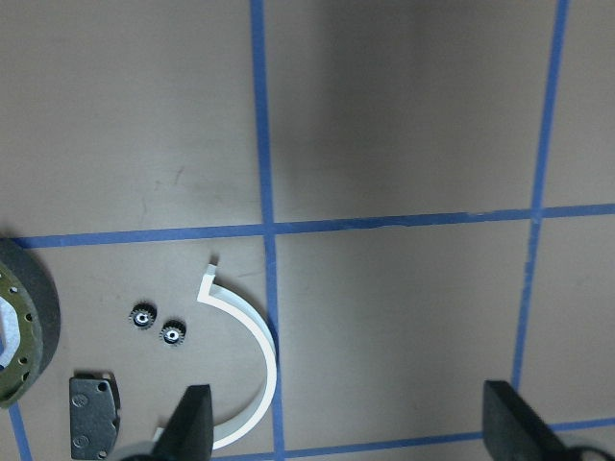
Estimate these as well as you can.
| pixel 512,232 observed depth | 40 centimetres |
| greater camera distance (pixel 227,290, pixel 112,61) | pixel 227,290 |
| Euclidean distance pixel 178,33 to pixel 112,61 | 5 centimetres |
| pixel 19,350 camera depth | 38 centimetres |
